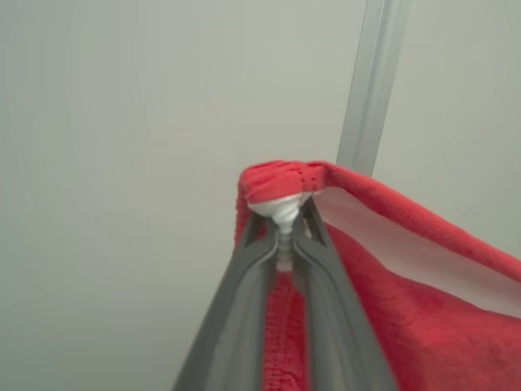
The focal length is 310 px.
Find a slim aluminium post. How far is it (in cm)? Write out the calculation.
Location: (371, 64)
Endpoints: (355, 62), (396, 69)
Apparent size = √((396 - 355)² + (69 - 62)²) = 42 px
Physical size ≈ 5.9 cm
Depth = focal length × physical size / apparent size = 310 × 5.9 / 42 = 43.5 cm
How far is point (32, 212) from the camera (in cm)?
35.0
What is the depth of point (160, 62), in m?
0.35
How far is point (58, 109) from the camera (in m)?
0.33
